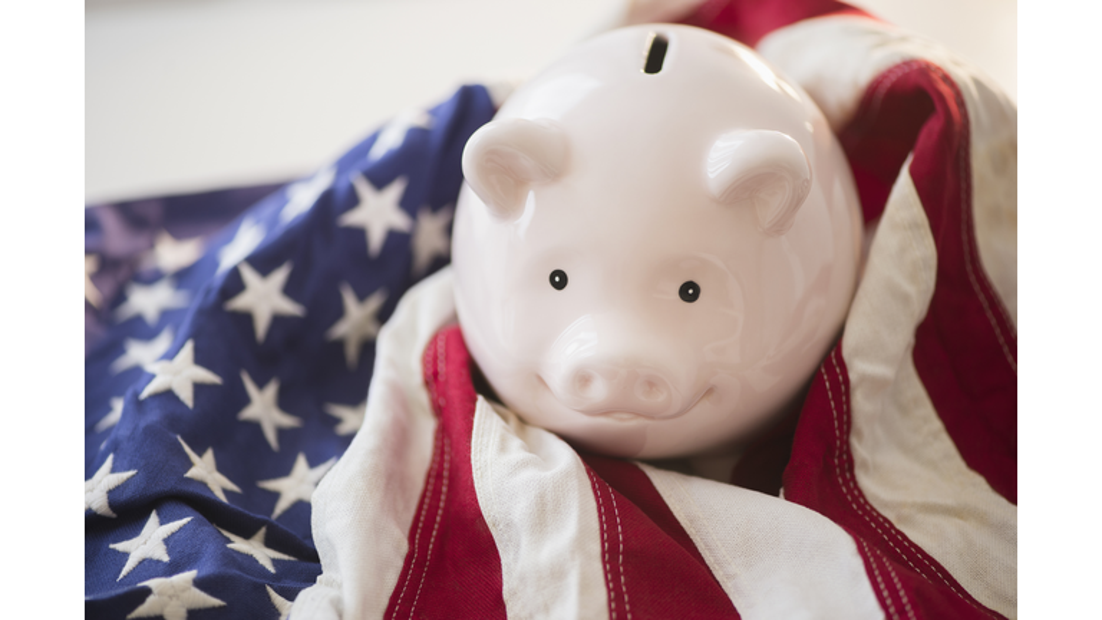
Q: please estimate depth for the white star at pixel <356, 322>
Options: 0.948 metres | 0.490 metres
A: 0.490 metres
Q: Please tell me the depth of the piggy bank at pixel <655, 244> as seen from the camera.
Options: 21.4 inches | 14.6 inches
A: 14.6 inches
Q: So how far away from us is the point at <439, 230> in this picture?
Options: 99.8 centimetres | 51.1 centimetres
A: 51.1 centimetres
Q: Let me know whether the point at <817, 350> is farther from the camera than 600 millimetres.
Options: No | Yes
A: No
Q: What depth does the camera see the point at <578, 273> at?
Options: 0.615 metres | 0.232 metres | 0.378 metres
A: 0.378 metres
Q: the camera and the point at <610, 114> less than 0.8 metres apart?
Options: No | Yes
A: Yes
